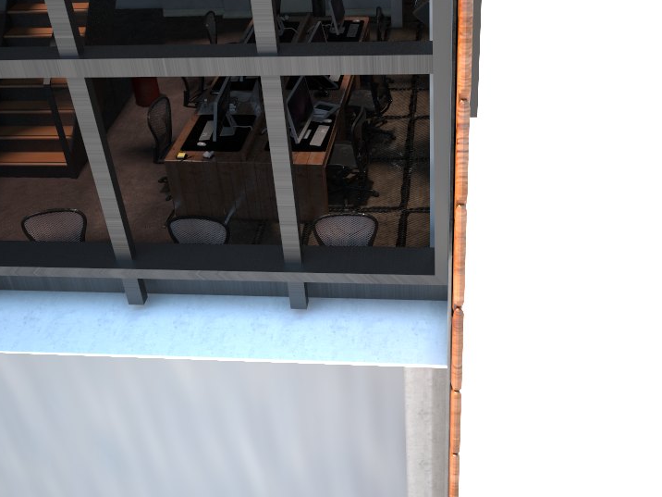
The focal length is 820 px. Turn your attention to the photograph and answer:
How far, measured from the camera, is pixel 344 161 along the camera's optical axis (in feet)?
29.9

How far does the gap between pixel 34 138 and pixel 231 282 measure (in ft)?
25.9

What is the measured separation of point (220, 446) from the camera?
13.5ft

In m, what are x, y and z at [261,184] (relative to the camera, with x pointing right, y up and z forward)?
(-0.75, 0.69, 8.86)

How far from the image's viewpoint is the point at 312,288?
10.1 feet

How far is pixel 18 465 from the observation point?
173 inches

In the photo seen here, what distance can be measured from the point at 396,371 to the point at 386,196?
5.82 m

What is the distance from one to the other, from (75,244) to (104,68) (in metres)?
0.84

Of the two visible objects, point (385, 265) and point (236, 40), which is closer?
point (385, 265)

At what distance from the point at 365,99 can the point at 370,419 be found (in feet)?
22.9

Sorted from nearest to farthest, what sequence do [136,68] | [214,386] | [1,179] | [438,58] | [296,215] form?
[438,58] < [136,68] < [296,215] < [214,386] < [1,179]

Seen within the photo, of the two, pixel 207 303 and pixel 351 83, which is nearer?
pixel 207 303

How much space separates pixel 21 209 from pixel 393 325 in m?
7.75

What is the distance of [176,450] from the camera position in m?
4.17

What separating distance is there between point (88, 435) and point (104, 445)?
10 cm

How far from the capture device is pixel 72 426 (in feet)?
13.6

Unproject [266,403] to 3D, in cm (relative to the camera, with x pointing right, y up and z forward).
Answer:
(-30, -72, 388)

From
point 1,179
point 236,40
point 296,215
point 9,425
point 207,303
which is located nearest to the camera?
point 296,215

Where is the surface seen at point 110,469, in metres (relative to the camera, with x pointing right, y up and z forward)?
(-1.15, -1.15, 4.33)

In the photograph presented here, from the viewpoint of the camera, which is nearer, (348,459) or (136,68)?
(136,68)

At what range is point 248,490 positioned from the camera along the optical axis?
4.30 metres

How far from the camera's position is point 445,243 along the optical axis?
106 inches

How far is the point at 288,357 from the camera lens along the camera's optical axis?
113 inches
